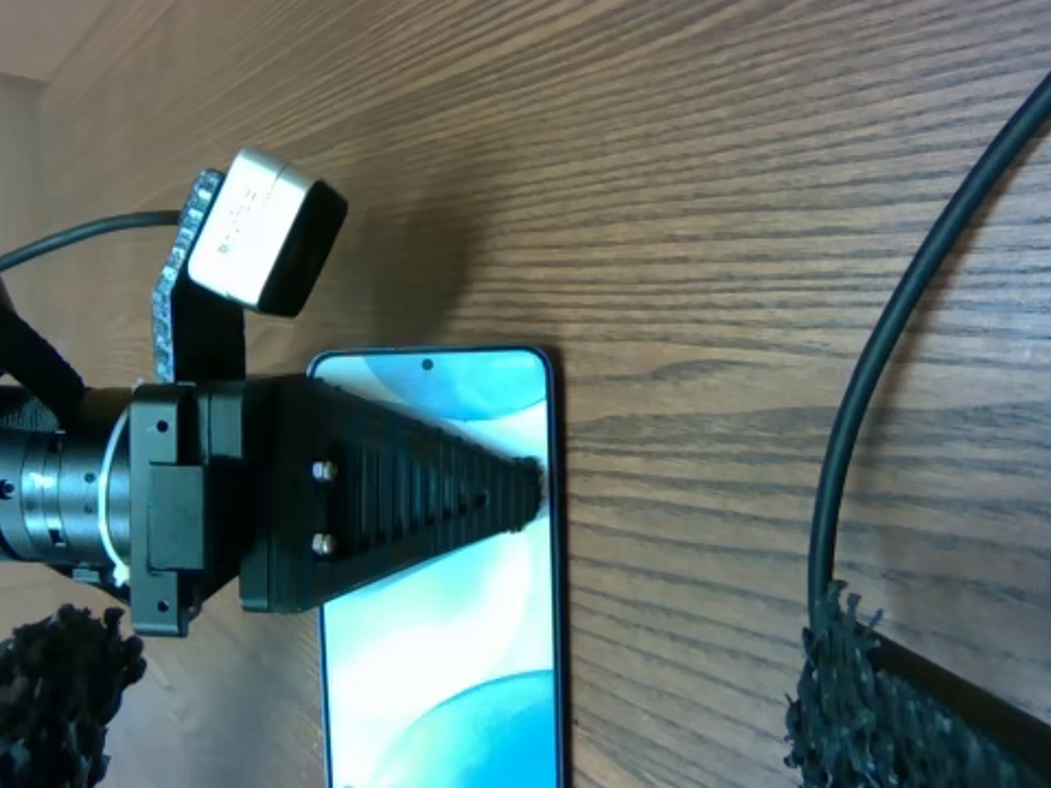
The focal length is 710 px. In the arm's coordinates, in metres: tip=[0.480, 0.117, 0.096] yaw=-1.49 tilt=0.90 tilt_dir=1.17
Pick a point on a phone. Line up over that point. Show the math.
Phone: pixel (441, 638)
Spot straight below the gripper: (806, 524)
Gap right in the image ≈ -0.103 m
Gap up in the image ≈ -0.052 m
Image right, in the arm's axes = (cos(yaw), sin(yaw)) = (cos(-1.49), sin(-1.49)) = (0.081, -0.997)
Image up, in the arm's axes = (-sin(yaw), cos(yaw)) = (0.997, 0.081)
Move = gap right * image right + gap up * image up = -0.103 * (0.081, -0.997) + (-0.052) * (0.997, 0.081) = (-0.060, 0.098) m
Target = tip + move = (0.480, 0.117) + (-0.060, 0.098) = (0.420, 0.215) m
Length of the move = sqrt((-0.060)^2 + 0.098^2) = 0.115 m
Lined up before moving (within 0.02 m)? 0.115 >= 0.02, so no
